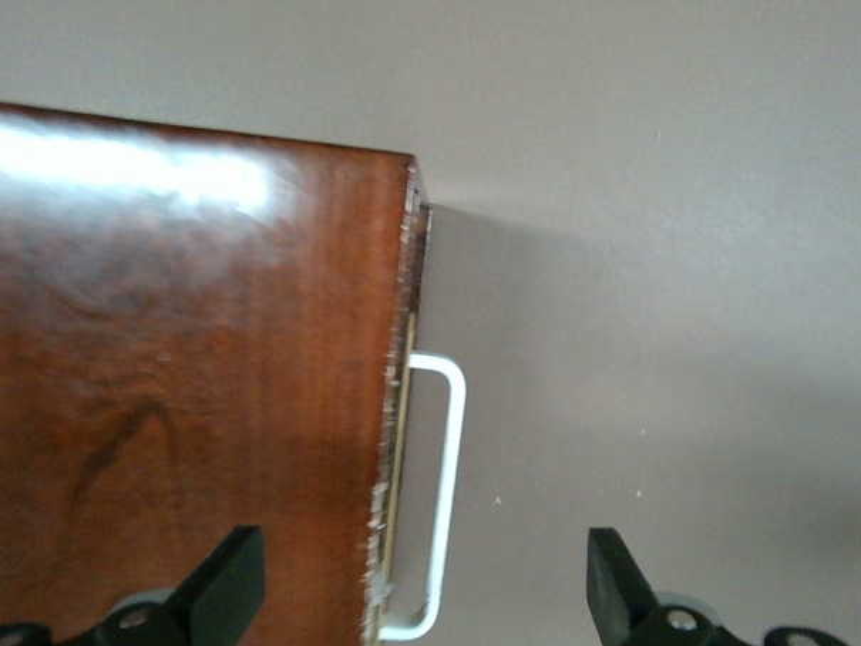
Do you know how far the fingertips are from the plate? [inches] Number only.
no plate visible
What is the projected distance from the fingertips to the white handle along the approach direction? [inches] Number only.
11.6
